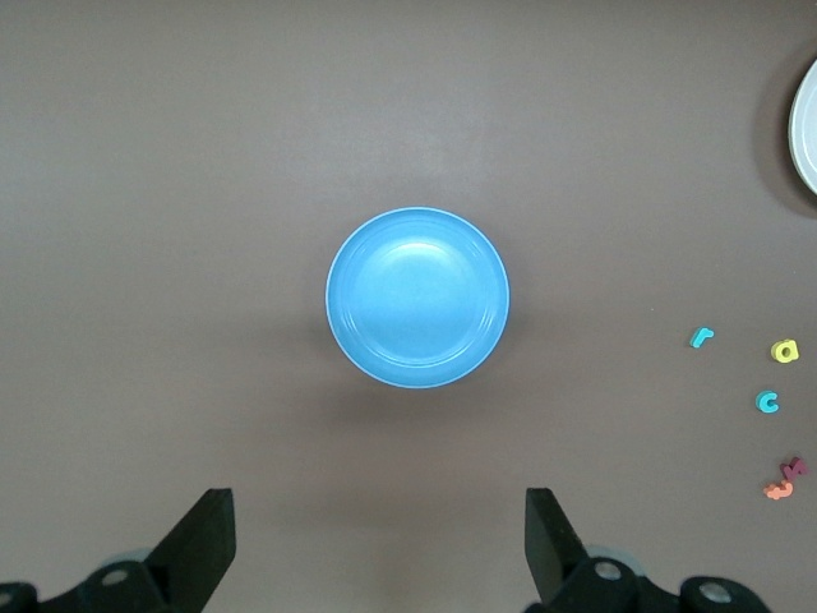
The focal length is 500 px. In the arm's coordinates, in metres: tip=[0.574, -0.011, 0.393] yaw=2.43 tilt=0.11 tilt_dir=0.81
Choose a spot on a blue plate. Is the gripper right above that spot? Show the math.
Blue plate: at (418, 296)
Spot straight below the gripper: (405, 296)
Error right in the picture: about 0.015 m
Error up in the picture: about 0.000 m
Picture right, in the arm's axes = (cos(yaw), sin(yaw)) = (cos(2.43), sin(2.43)) = (-0.757, 0.653)
Picture up, in the arm's axes = (-sin(yaw), cos(yaw)) = (-0.653, -0.757)
Move = error right * picture right + error up * picture up = 0.015 * (-0.757, 0.653) + 0.000 * (-0.653, -0.757) = (-0.011, 0.010) m
Goal = tip + move = (0.574, -0.011) + (-0.011, 0.010) = (0.563, -0.001) m
Distance to move = sqrt((-0.011)^2 + 0.010^2) = 0.015 m
Lined up (within 0.02 m)? 0.015 < 0.02, so yes
